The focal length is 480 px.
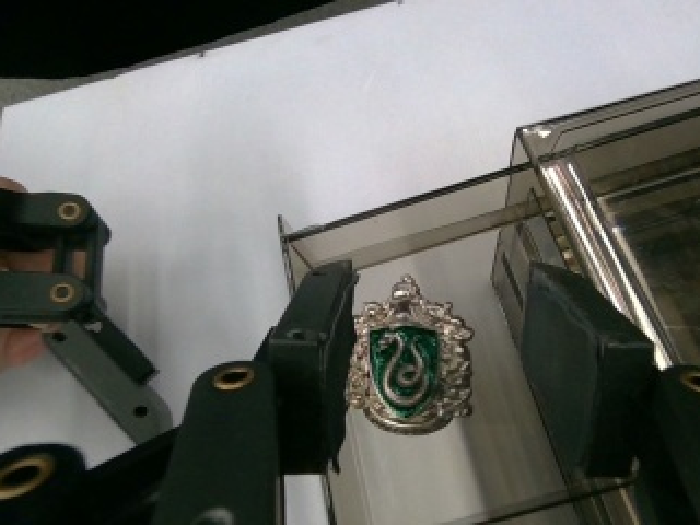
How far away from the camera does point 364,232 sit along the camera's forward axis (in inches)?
4.90

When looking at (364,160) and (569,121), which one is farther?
(364,160)

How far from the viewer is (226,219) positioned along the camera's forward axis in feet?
0.826

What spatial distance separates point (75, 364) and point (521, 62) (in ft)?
0.820

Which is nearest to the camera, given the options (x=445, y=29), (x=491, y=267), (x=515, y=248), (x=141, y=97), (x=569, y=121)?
(x=569, y=121)

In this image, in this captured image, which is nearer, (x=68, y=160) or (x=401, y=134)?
(x=401, y=134)

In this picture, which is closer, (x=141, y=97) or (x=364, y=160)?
(x=364, y=160)

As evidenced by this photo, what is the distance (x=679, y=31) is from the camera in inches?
9.53

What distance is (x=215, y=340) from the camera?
22.6cm

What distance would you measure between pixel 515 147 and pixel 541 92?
153mm

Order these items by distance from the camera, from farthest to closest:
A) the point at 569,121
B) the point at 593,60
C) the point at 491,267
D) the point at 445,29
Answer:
the point at 445,29
the point at 593,60
the point at 491,267
the point at 569,121

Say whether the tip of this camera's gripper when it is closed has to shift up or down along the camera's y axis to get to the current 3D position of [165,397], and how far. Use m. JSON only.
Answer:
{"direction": "down", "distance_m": 0.052}

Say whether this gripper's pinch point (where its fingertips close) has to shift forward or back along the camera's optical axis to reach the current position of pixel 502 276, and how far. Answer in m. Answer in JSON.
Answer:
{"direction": "forward", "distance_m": 0.076}

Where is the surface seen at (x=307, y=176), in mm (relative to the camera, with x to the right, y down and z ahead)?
(-22, -45, 253)

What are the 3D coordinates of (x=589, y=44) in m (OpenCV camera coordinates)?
(0.132, -0.120, 0.250)

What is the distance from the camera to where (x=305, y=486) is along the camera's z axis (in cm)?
19.2

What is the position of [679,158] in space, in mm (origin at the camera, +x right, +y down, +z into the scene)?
(93, -29, 126)

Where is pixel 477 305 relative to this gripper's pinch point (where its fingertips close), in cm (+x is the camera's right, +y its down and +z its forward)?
(3.9, 1.0, 9.6)

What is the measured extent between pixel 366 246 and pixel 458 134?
14.0cm

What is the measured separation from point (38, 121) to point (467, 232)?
289 millimetres

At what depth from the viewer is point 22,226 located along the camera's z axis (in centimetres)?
13.2

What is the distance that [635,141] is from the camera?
113 mm

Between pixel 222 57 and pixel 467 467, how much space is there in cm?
26.8

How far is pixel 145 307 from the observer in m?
0.240

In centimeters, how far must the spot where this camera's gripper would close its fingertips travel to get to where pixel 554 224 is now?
3.7

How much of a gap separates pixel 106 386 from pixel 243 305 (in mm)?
108

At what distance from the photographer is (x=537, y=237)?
5.08 inches
